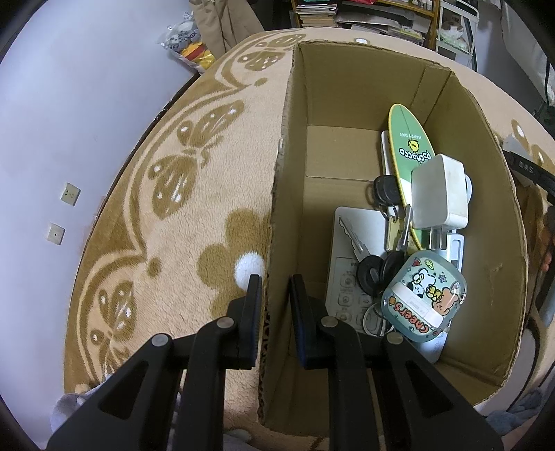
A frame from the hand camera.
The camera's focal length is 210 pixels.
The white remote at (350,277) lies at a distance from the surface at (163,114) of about 1.224 metres.
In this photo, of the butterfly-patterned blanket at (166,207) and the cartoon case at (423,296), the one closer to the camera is the cartoon case.
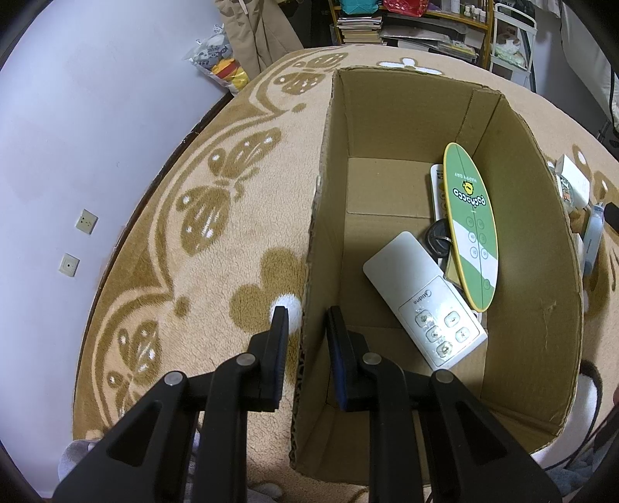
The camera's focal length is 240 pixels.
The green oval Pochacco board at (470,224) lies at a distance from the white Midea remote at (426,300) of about 0.070 metres.
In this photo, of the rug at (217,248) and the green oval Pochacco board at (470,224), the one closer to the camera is the green oval Pochacco board.
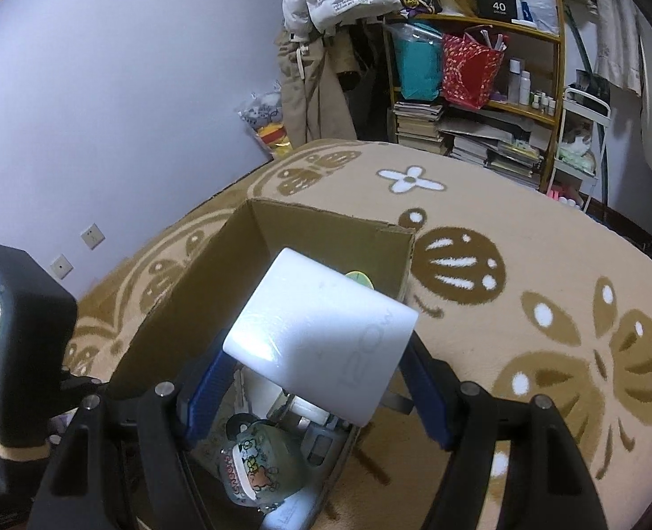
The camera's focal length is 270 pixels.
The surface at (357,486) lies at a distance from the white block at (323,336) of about 0.162 metres.
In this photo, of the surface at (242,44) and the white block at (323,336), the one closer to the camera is the white block at (323,336).
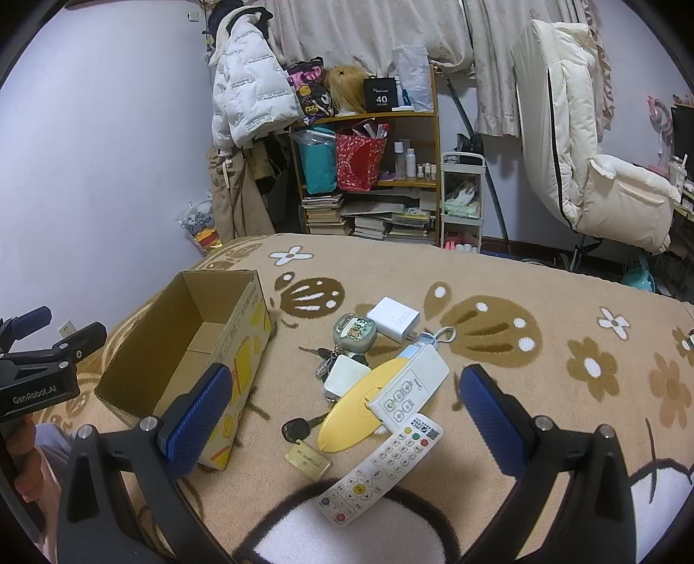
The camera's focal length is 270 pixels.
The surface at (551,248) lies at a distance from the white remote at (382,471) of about 1.544 metres.
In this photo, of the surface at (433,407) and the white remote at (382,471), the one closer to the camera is the white remote at (382,471).
